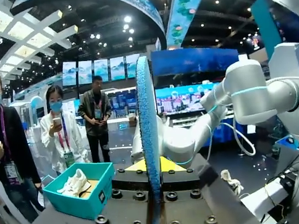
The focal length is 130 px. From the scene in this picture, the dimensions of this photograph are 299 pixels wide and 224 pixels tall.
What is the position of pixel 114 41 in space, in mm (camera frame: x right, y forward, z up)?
(-1750, 5388, 3328)

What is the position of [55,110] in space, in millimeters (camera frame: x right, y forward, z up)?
(-872, 987, 8)

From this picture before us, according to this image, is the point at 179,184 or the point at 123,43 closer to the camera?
the point at 179,184

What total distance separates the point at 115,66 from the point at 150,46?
202.7cm

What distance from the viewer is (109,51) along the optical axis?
605.3 centimetres

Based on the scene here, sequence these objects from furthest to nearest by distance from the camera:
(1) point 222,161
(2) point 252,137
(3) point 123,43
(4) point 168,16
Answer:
(3) point 123,43 → (4) point 168,16 → (2) point 252,137 → (1) point 222,161

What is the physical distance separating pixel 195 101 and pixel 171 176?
2401 mm

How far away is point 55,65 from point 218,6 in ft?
27.644

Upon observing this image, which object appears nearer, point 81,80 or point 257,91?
point 257,91

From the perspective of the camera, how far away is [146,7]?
330.8 centimetres

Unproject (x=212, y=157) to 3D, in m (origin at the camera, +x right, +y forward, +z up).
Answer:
(1.204, 2.232, -0.904)

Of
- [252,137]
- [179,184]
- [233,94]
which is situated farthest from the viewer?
[252,137]

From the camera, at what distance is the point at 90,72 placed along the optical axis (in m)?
6.066

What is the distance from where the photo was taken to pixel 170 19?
397.3 centimetres

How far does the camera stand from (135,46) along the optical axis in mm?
6008

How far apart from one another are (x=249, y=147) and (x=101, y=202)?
2.788 metres

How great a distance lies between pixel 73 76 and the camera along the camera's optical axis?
19.427ft

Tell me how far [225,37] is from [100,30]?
620.2 cm

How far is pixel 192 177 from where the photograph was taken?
0.244 ft

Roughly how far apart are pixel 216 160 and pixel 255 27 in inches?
261.07

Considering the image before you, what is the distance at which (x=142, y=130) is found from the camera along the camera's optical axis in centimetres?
7.7

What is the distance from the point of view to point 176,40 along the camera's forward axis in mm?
5217
